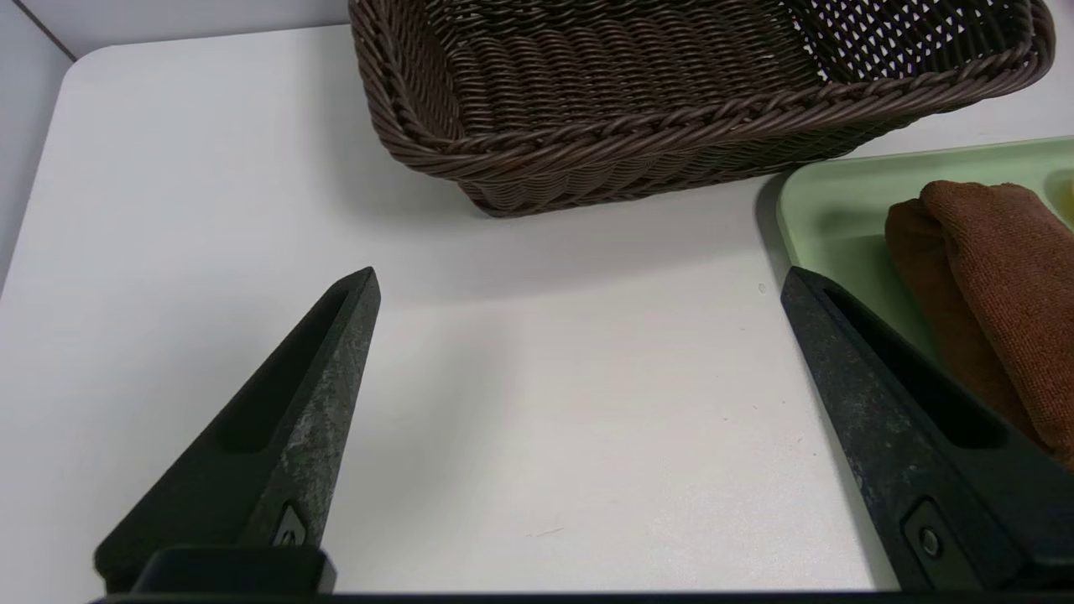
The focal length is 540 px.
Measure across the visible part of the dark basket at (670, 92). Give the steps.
Physical size ≈ 25.8 cm
Edge pixels: (369, 109), (956, 109)
Size in pixels = 956 - 369 = 587 px
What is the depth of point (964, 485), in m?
0.07
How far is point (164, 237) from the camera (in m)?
0.31
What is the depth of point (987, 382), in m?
0.23
